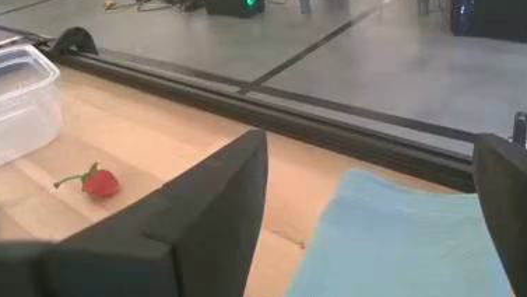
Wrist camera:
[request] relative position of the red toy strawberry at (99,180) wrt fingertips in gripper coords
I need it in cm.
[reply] 20.0 cm to the left, then 14.9 cm down, then 22.4 cm forward.
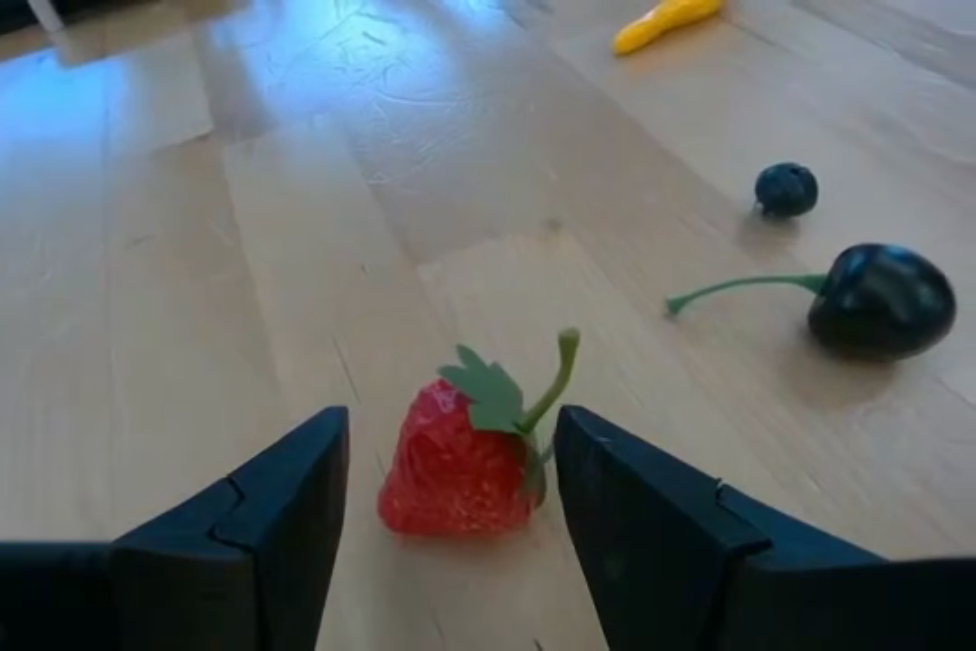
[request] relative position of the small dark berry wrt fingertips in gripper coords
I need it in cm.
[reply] 9.5 cm to the right, then 3.9 cm up, then 6.8 cm forward.
